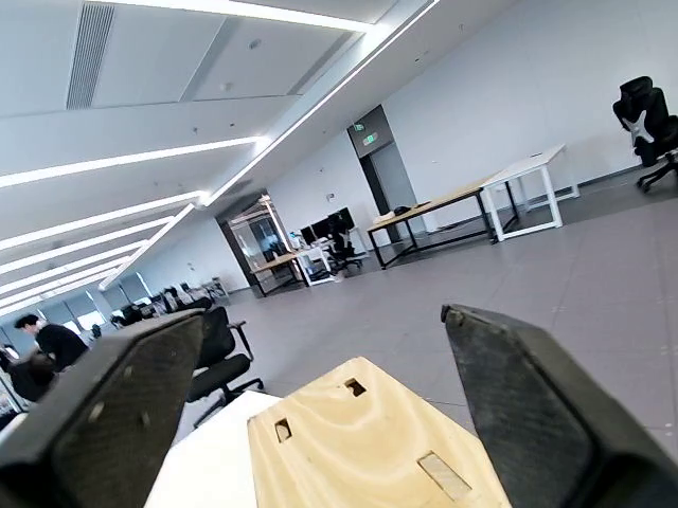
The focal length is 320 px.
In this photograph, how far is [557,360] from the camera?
6.1 cm

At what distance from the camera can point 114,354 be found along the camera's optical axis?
0.207ft

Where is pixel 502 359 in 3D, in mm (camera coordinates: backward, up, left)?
(-71, -17, -37)

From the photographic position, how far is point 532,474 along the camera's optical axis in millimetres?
63

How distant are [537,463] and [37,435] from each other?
0.085 m

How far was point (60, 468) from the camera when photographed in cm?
4.7

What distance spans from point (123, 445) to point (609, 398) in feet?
0.286

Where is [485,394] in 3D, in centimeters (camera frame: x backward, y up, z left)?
(-7.9, -2.7, -3.8)

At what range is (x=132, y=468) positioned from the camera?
0.064 metres

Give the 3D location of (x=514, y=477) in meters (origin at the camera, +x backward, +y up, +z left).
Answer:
(-0.069, -0.042, -0.039)

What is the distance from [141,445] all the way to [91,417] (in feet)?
0.056

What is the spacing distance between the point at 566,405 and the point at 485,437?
3.4cm

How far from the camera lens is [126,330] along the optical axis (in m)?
0.071

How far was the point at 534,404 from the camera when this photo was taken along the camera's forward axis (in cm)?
6.0

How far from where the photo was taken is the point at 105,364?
61 millimetres

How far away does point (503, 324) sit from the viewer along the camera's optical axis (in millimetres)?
73
